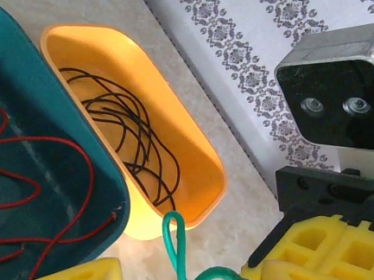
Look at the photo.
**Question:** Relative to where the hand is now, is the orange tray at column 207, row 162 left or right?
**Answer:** The answer is right.

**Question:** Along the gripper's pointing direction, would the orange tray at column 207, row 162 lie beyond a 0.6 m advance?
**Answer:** No

